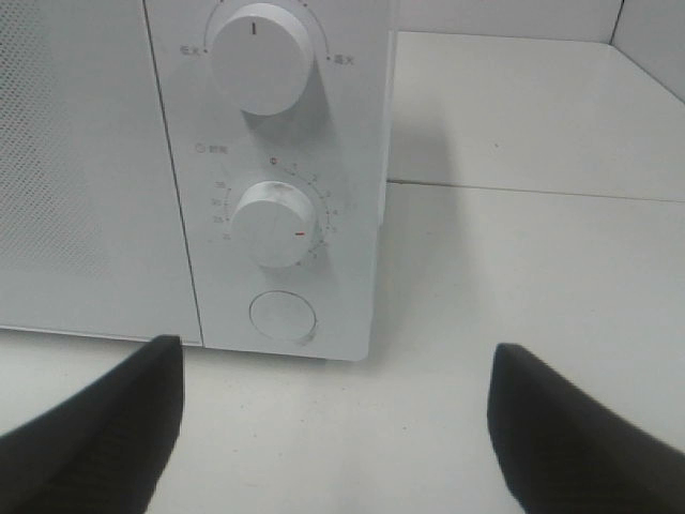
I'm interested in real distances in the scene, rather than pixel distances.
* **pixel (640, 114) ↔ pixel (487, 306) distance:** 18 inches
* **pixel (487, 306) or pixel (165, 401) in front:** Pixel (165, 401)
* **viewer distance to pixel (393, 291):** 15 inches
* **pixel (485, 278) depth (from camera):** 15 inches
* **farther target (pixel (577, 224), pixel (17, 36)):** Pixel (577, 224)
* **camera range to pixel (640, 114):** 26 inches
